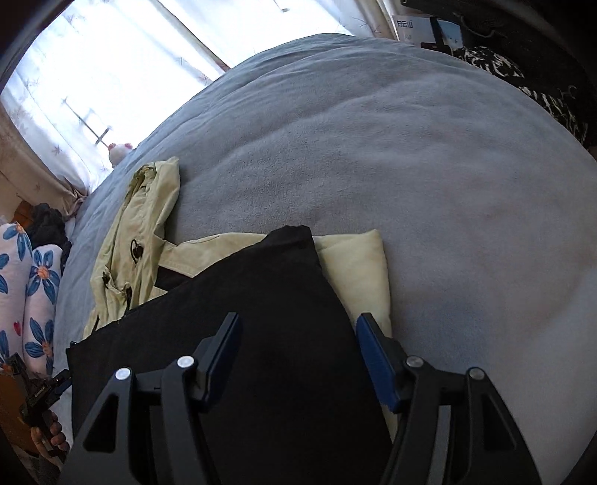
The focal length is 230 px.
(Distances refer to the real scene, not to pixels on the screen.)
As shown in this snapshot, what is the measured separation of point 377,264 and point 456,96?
270 millimetres

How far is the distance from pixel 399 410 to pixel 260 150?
29.5 centimetres

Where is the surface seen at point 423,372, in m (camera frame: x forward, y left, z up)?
(0.065, -0.045, -0.042)

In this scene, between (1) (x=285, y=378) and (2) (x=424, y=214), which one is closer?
(1) (x=285, y=378)

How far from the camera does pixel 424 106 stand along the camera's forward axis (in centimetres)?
20.1

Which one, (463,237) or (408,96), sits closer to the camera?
(463,237)

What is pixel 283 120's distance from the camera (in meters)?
0.287

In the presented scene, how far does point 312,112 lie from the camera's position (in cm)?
27.1

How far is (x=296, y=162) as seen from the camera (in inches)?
9.09

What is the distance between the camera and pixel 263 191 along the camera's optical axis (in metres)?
0.229

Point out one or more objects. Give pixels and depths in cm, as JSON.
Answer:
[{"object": "small plush toy", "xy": [119, 151], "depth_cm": 82.8}, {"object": "hood", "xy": [142, 224], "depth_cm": 27.3}, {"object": "black panel", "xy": [261, 299], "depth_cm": 15.4}]

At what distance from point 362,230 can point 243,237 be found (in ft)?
0.346

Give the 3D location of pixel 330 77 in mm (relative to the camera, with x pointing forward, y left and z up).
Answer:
(308, -55, 316)

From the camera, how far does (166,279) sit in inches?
8.65

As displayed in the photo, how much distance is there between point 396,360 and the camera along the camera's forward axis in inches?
3.02

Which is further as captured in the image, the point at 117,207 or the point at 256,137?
the point at 117,207

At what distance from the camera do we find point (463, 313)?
4.33 inches

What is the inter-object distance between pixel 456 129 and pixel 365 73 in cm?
21.3
